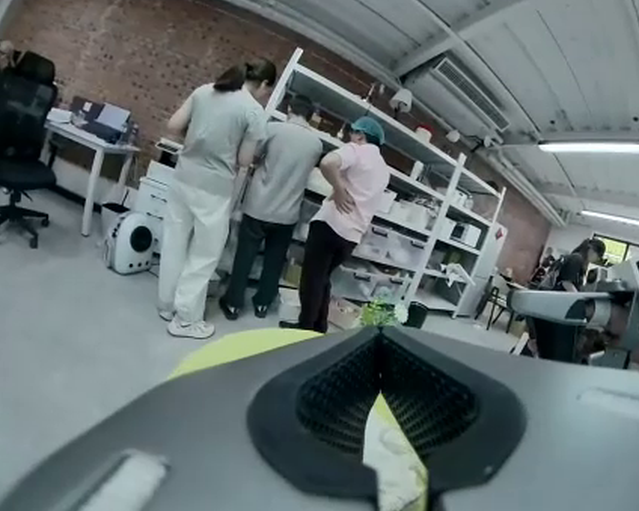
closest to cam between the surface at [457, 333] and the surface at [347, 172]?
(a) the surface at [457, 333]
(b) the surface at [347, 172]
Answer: (b) the surface at [347, 172]
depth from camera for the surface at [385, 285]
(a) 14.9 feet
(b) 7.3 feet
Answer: (b) 7.3 feet
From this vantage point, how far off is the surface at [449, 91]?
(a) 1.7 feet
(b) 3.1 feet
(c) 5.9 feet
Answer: (c) 5.9 feet
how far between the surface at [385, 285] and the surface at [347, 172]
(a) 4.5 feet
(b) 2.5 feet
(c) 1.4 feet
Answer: (a) 4.5 feet
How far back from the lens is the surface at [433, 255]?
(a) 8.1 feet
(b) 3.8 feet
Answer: (a) 8.1 feet
